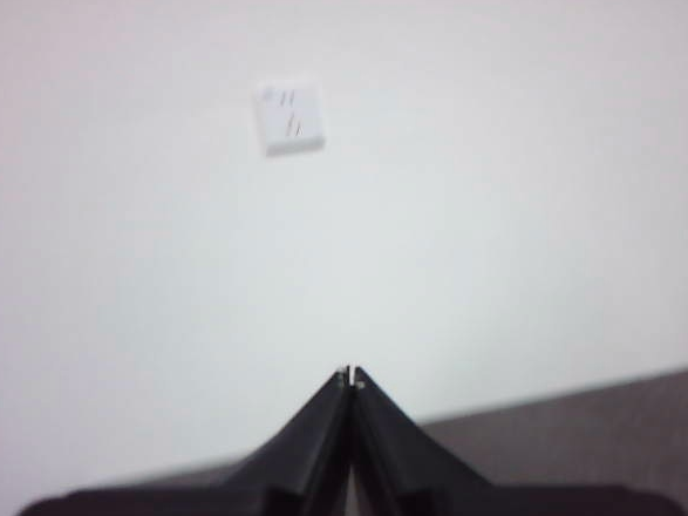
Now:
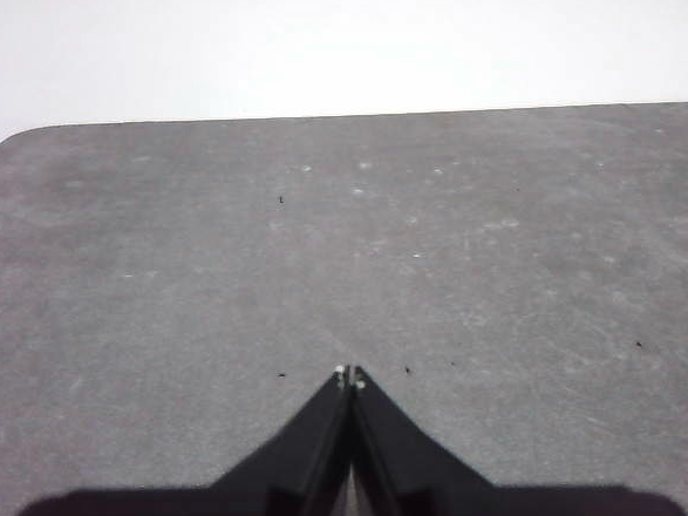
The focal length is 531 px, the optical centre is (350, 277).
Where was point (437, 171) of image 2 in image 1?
hidden
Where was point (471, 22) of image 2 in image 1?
[441, 353]
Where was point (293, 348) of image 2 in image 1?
out of view
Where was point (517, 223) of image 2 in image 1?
out of view
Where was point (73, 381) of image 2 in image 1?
out of view
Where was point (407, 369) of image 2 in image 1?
out of view
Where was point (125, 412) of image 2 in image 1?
out of view
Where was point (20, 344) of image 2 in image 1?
out of view
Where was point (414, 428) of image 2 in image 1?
on the gripper
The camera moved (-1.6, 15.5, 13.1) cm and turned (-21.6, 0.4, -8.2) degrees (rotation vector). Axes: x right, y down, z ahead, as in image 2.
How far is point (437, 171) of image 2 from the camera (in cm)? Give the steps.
In image 1: hidden, so can't triangulate
Depth ≈ 57.1 cm
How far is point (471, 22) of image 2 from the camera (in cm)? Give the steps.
In image 1: (441, 353)
Lens distortion: small
Without the rotation = (441, 353) rotated by (21.6, -0.4, 8.2) degrees = (441, 163)
Shift in y = 163 - 22 = 141 px
Pixels from centre = 163 - 277 = -114 px
Depth = (focal length · move down - pixels from centre · move ahead) / shift = (531 · 15.5 - (-114) · 13.1) / 141 = (8230.5 - (-1493.4)) / 141 = 9723.9 / 141 = 69.0 cm
